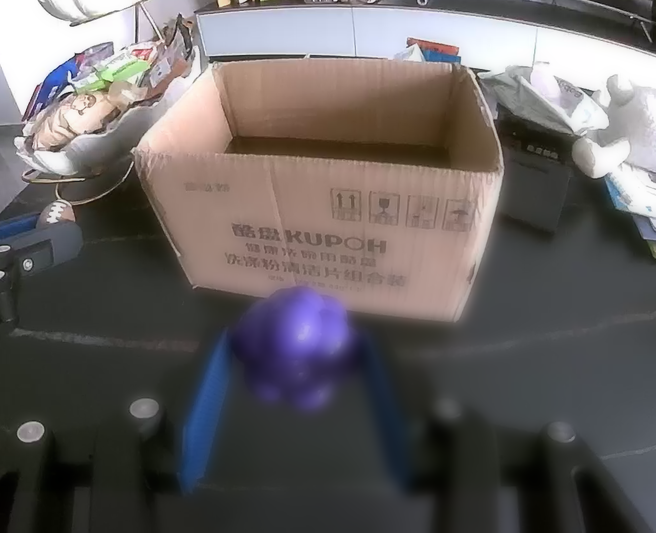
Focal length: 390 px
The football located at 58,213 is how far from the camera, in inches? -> approximately 6.1 in
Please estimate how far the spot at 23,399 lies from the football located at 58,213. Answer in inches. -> approximately 9.6 in
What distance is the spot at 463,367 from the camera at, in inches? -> approximately 11.0 in
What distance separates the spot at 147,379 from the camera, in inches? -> approximately 11.3 in
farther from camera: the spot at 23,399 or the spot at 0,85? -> the spot at 0,85
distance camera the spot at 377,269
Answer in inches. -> approximately 10.4 in
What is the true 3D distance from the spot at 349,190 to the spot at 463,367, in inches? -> approximately 6.4 in
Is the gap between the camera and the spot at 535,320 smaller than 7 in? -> no
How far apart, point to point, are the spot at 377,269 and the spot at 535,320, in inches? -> approximately 6.0 in
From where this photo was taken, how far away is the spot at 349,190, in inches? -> approximately 8.4 in
